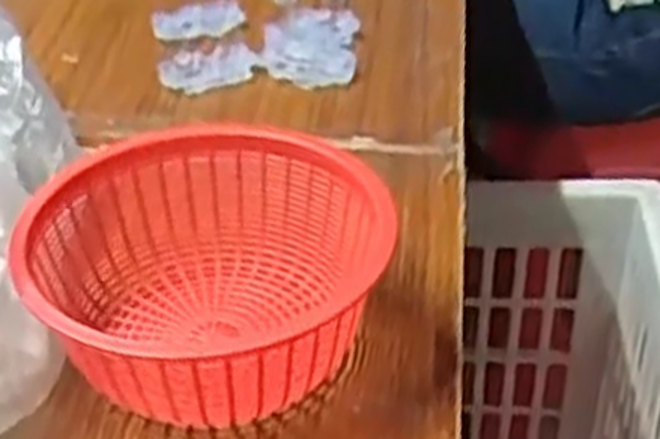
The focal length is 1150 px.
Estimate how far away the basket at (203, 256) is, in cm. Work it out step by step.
Edge pixels: (8, 251), (394, 251)
Physical span: about 19.4 cm
Apparent span = 394 - 8 = 386 px
Depth = focal length * physical span / apparent span = 1150 * 19.4 / 386 = 57.8 cm
